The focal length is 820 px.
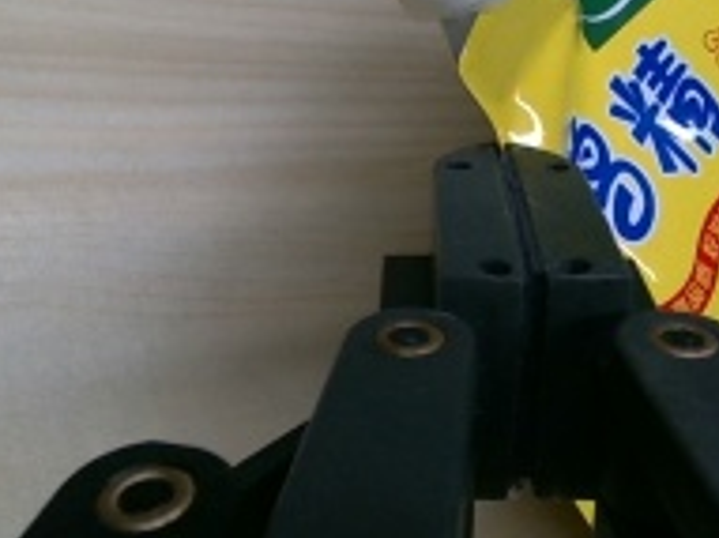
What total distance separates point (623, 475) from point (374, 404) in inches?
1.11

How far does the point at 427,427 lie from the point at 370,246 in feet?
0.379

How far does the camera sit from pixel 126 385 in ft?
0.491

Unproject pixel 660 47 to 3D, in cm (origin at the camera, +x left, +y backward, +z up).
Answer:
(-5.6, -14.3, 4.1)

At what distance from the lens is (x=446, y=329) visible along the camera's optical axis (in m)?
0.078

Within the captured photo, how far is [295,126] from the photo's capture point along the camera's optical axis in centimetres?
18.5

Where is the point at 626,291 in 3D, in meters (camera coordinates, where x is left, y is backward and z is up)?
(-0.028, -0.082, -0.002)

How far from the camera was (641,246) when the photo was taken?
0.453ft

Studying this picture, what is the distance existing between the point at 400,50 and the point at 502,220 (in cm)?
12.2

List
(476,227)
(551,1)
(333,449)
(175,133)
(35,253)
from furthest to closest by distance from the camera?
1. (175,133)
2. (35,253)
3. (551,1)
4. (476,227)
5. (333,449)

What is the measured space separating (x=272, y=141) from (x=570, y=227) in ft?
0.335

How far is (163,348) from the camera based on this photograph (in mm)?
155

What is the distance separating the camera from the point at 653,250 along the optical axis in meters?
0.140

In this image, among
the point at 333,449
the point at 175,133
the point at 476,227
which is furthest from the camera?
the point at 175,133

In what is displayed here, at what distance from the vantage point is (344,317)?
0.171 metres

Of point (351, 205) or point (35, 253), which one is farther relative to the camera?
point (351, 205)

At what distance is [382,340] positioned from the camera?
0.077 metres

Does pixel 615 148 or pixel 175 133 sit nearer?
pixel 615 148

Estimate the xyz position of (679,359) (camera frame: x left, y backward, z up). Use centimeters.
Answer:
(-2.9, -7.2, -0.8)

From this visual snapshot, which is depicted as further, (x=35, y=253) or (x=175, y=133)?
(x=175, y=133)

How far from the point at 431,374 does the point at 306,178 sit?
0.114 meters

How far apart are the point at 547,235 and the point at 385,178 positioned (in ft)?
0.331

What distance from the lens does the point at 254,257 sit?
0.168 metres
